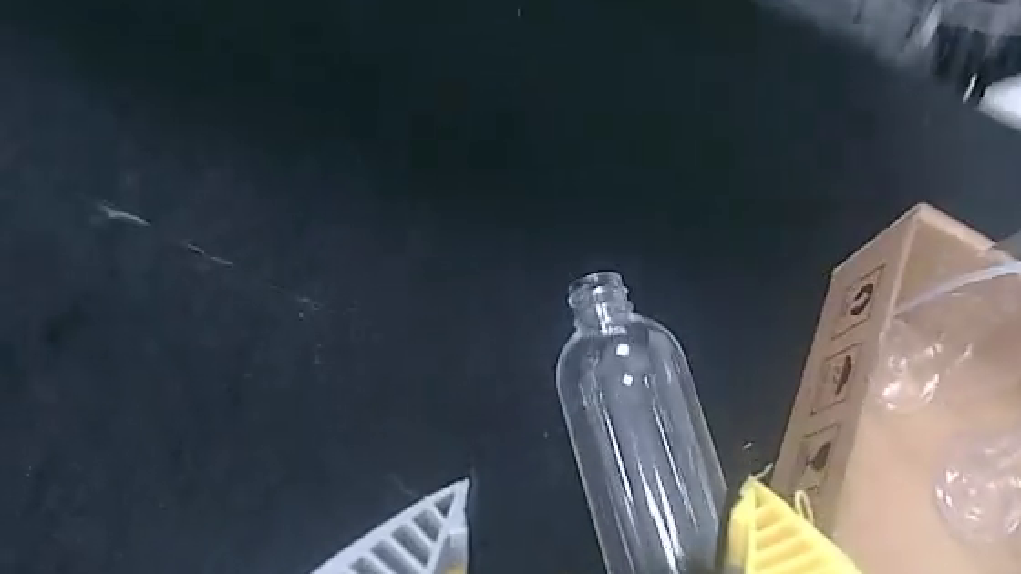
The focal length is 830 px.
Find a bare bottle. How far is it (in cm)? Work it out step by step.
Location: (639, 465)
Edges: (580, 473), (710, 437)
Apparent size = √((710 - 580)² + (473 - 437)²) = 135 px
Physical size ≈ 4.0 cm
Distance from the camera = focal length × physical size / apparent size = 830 × 4.0 / 135 = 24.6 cm
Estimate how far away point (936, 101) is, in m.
0.35
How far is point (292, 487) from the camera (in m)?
0.24
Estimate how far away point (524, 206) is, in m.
0.29
